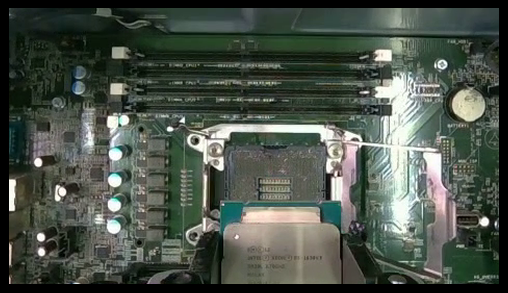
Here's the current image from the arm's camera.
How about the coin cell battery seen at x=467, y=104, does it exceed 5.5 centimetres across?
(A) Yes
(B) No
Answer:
B
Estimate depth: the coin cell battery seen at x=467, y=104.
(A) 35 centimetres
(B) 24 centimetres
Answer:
B
